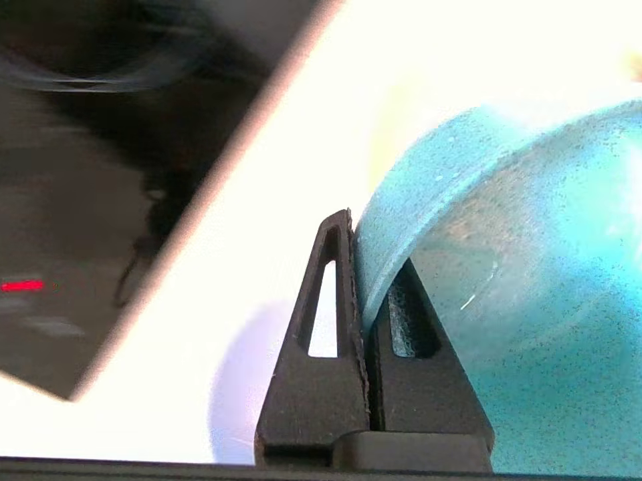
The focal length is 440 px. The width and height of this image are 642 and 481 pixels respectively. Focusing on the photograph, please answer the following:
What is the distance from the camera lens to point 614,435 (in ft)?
0.440

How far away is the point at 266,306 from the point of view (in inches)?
12.12

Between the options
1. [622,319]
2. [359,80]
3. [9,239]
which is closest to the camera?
[622,319]

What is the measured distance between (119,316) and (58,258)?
2.06 inches

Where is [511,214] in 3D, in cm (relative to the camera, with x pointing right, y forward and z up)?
(6.6, 15.1, 0.9)

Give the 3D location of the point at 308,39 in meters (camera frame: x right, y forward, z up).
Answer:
(-0.009, 0.297, 0.138)

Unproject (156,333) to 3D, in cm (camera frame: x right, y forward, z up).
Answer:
(-11.2, 29.1, -6.4)

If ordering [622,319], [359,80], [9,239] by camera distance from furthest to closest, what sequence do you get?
[359,80]
[9,239]
[622,319]

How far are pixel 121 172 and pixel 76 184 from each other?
2.7 cm

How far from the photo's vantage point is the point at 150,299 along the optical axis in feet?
0.937

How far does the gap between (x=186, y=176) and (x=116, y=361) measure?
13.3cm

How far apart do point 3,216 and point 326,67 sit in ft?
0.743

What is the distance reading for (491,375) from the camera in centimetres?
16.0

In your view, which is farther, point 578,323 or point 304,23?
point 304,23

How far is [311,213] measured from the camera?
0.310m

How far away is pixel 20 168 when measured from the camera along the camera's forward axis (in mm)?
250

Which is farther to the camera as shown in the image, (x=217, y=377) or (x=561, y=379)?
(x=217, y=377)

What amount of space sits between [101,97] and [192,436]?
238 millimetres

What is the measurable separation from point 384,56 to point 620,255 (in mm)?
223

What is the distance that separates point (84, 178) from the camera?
262 millimetres

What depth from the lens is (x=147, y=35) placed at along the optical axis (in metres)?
0.263

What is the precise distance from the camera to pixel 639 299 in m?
0.149
